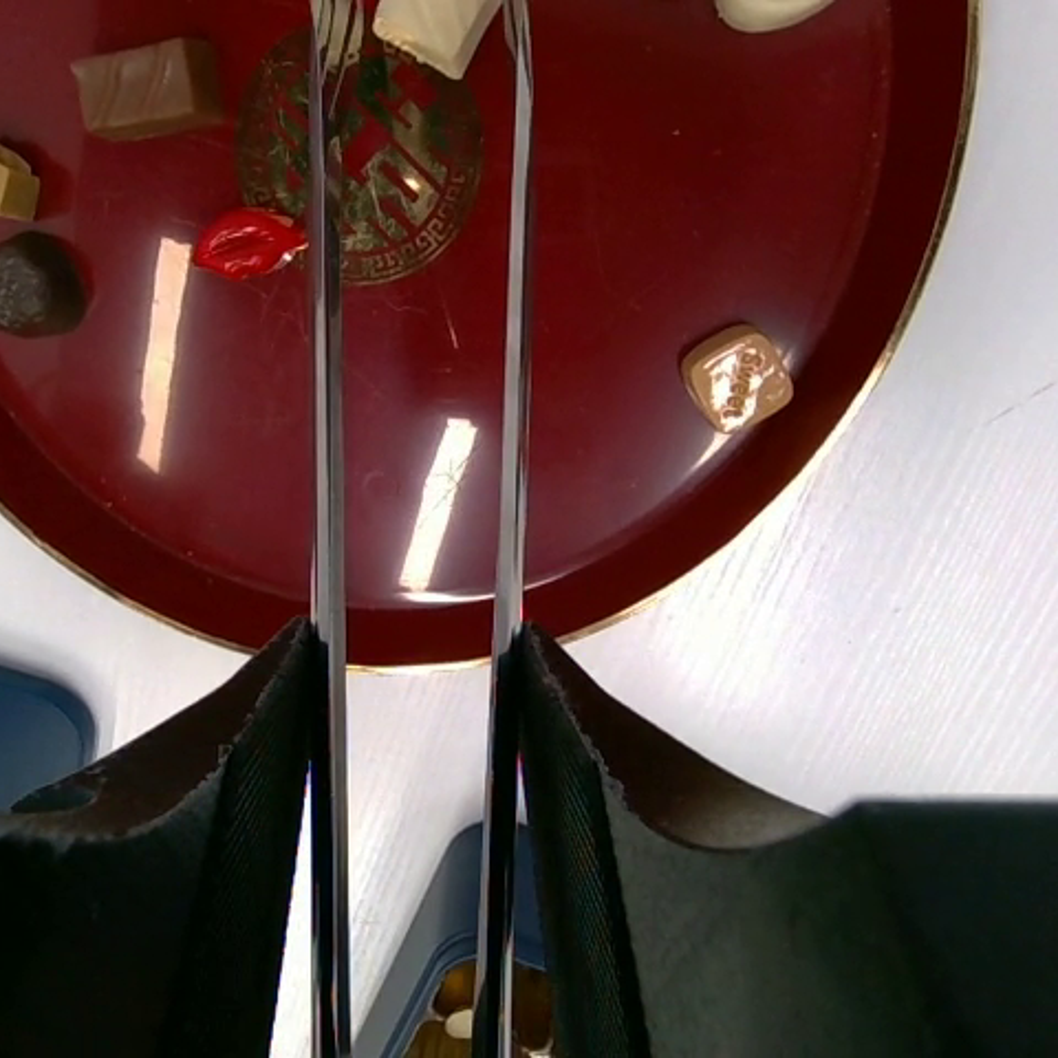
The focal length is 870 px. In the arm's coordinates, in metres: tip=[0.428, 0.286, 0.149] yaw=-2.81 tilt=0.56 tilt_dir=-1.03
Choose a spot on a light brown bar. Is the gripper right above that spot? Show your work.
Light brown bar: pixel (148, 87)
Where the gripper would land: (473, 461)
Gap right in the image ~ -0.087 m
Gap up in the image ~ 0.102 m
Image right, in the arm's axes = (cos(yaw), sin(yaw)) = (cos(-2.81), sin(-2.81)) = (-0.946, -0.326)
Image up, in the arm's axes = (-sin(yaw), cos(yaw)) = (0.326, -0.946)
Move = gap right * image right + gap up * image up = -0.087 * (-0.946, -0.326) + 0.102 * (0.326, -0.946) = (0.116, -0.068) m
New position = tip + move = (0.428, 0.286) + (0.116, -0.068) = (0.544, 0.218) m
Length of the move = sqrt(0.116**2 + (-0.068)**2) = 0.134 m
Lined up (within 0.02 m)? 0.134 >= 0.02, so no
